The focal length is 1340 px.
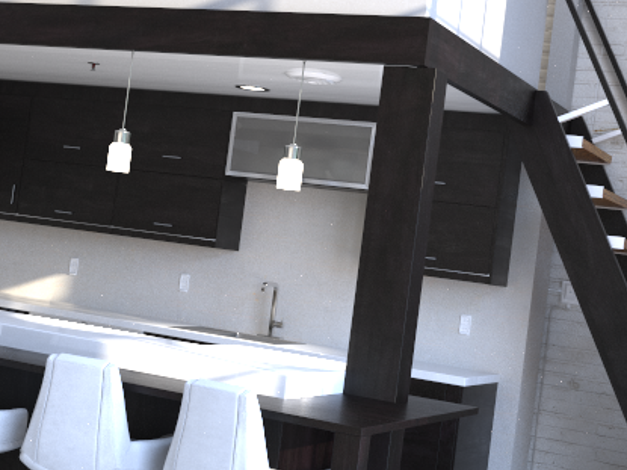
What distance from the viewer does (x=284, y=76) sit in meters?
6.81

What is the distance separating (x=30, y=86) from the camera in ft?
27.8

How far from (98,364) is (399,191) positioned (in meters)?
1.47

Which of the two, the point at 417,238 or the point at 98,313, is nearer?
the point at 417,238

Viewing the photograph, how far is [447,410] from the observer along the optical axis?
5.33 m

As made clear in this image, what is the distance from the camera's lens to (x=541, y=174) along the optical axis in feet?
22.9

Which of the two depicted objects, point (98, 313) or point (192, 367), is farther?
point (98, 313)

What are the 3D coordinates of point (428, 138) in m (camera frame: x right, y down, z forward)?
(0.45, -0.38, 5.35)

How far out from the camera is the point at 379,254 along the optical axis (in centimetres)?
539

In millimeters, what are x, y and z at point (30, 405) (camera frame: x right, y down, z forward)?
(-1129, 685, 5303)

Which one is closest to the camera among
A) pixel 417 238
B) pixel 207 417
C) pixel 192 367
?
pixel 207 417

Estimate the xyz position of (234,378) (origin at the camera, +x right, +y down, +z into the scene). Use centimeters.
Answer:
(-29, 53, 497)

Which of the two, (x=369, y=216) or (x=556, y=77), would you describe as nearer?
(x=369, y=216)

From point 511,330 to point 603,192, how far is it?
1029 mm

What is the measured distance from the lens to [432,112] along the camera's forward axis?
5.37 m

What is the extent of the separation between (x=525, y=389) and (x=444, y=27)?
2.75 m

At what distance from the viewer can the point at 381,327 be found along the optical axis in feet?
17.6

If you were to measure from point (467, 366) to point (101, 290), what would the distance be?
242 cm

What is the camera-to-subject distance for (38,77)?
8.25 metres

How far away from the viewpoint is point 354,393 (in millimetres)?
5395

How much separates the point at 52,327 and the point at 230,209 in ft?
8.60

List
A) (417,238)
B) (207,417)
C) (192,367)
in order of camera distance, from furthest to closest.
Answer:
1. (417,238)
2. (192,367)
3. (207,417)

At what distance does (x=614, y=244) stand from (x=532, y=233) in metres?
0.74
